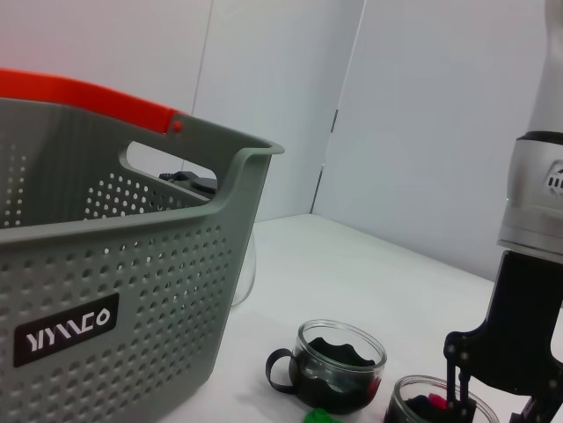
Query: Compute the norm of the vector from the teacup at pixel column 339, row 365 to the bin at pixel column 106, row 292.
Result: 20.2 centimetres
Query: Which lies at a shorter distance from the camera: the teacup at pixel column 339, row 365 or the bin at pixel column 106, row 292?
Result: the bin
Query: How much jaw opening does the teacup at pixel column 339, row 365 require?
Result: 7.2 centimetres
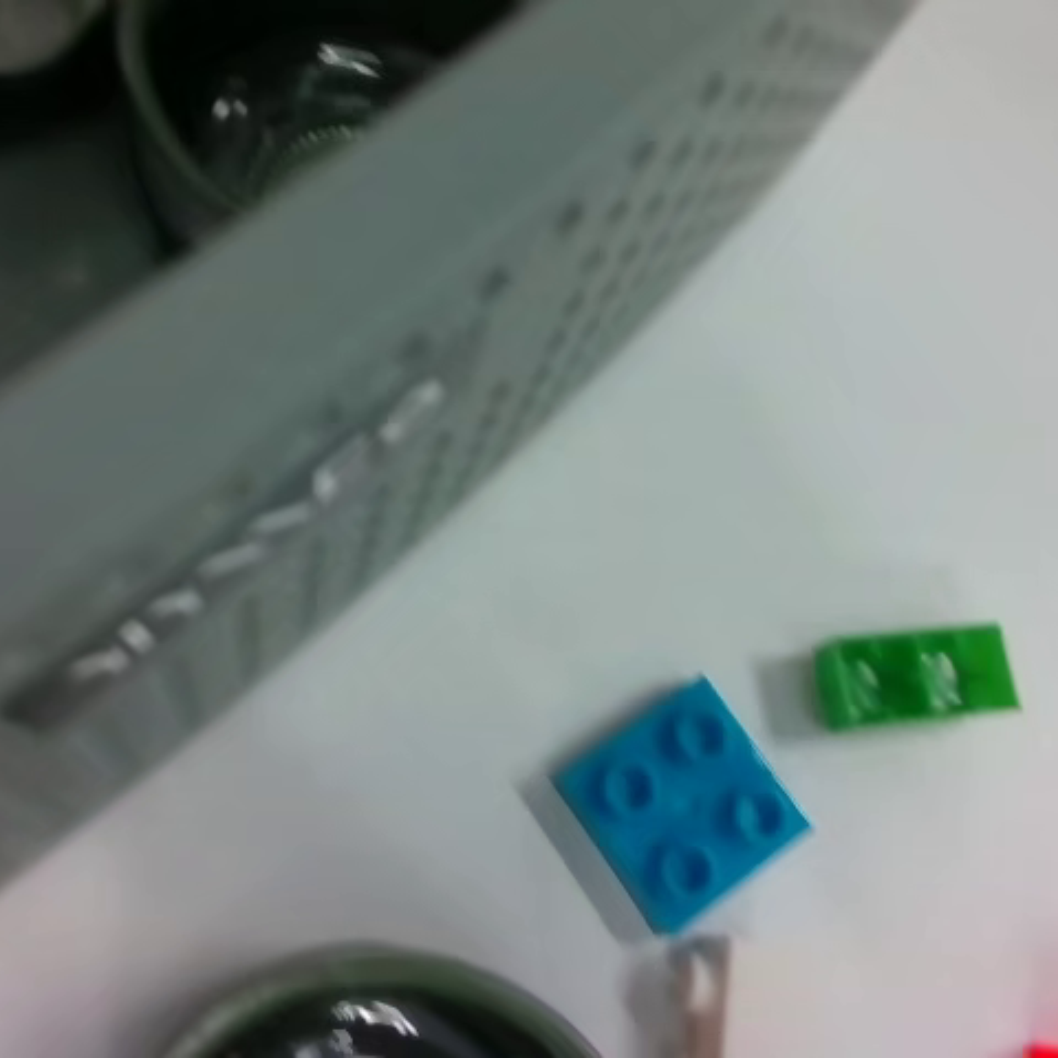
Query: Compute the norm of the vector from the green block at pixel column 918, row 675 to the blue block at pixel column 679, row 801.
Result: 5.0 centimetres
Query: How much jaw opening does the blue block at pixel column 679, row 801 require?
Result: 3.2 centimetres
